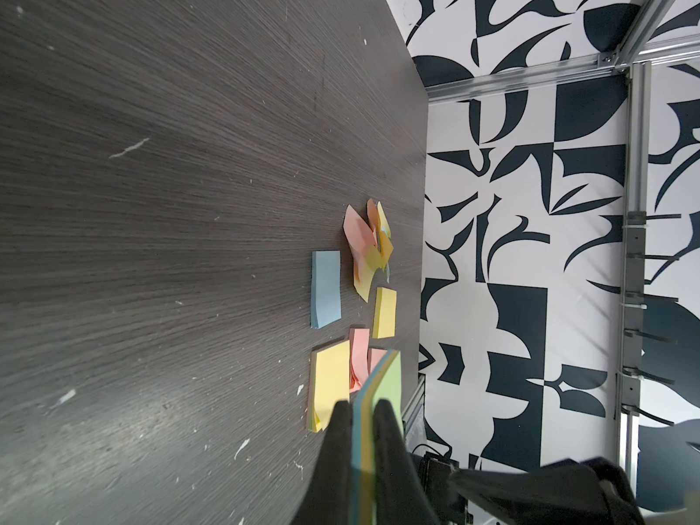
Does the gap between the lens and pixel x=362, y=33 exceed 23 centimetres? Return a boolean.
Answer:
true
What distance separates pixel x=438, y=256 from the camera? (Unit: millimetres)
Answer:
roughly 820 millimetres
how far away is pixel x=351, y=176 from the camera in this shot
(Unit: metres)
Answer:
roughly 0.379 metres
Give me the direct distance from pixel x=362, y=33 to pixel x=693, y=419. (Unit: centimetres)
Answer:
roughly 92.3 centimetres
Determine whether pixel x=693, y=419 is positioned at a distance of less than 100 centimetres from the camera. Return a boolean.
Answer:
true
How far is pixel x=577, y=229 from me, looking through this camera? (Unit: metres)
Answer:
roughly 0.677 metres
